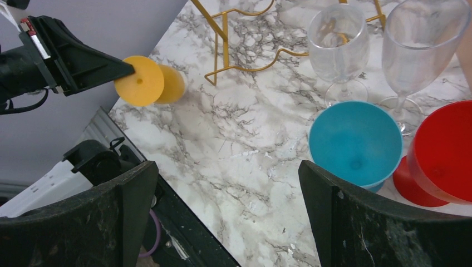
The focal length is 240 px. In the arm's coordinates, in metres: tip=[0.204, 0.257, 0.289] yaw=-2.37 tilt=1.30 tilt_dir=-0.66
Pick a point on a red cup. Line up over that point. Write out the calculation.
Red cup: at (433, 172)
Going straight down, the gripper lands at: (312, 206)
Gap right in the picture ≈ 0.127 m
Gap up in the picture ≈ 0.005 m
Picture right, in the arm's axes = (cos(yaw), sin(yaw)) = (cos(-2.37), sin(-2.37)) = (-0.717, -0.697)
Picture up, in the arm's axes = (-sin(yaw), cos(yaw)) = (0.697, -0.717)
Move = gap right × picture right + gap up × picture up = 0.127 × (-0.717, -0.697) + 0.005 × (0.697, -0.717) = (-0.088, -0.092) m
New position = tip + move = (0.204, 0.257) + (-0.088, -0.092) = (0.116, 0.165) m
Distance to move = √((-0.088)² + (-0.092)²) = 0.127 m
Lined up to begin with (within 0.02 m)? 0.127 ≥ 0.02, so no
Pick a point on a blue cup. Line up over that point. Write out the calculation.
Blue cup: at (354, 137)
Going straight down, the gripper lands at: (312, 206)
Gap right in the picture ≈ 0.076 m
Gap up in the picture ≈ 0.068 m
Picture right, in the arm's axes = (cos(yaw), sin(yaw)) = (cos(-2.37), sin(-2.37)) = (-0.717, -0.697)
Picture up, in the arm's axes = (-sin(yaw), cos(yaw)) = (0.697, -0.717)
Move = gap right × picture right + gap up × picture up = 0.076 × (-0.717, -0.697) + 0.068 × (0.697, -0.717) = (-0.007, -0.102) m
New position = tip + move = (0.204, 0.257) + (-0.007, -0.102) = (0.197, 0.155) m
Distance to move = √((-0.007)² + (-0.102)²) = 0.102 m
Lined up to begin with (within 0.02 m)? 0.102 ≥ 0.02, so no
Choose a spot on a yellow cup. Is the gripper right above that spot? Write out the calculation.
Yellow cup: at (155, 85)
Going straight down, the gripper lands at: (312, 206)
Gap right in the picture ≈ -0.178 m
Gap up in the picture ≈ 0.168 m
Picture right, in the arm's axes = (cos(yaw), sin(yaw)) = (cos(-2.37), sin(-2.37)) = (-0.717, -0.697)
Picture up, in the arm's axes = (-sin(yaw), cos(yaw)) = (0.697, -0.717)
Move = gap right × picture right + gap up × picture up = -0.178 × (-0.717, -0.697) + 0.168 × (0.697, -0.717) = (0.245, 0.004) m
New position = tip + move = (0.204, 0.257) + (0.245, 0.004) = (0.449, 0.261) m
Distance to move = √(0.245² + 0.004²) = 0.245 m
Lined up (within 0.02 m)? 0.245 ≥ 0.02, so no
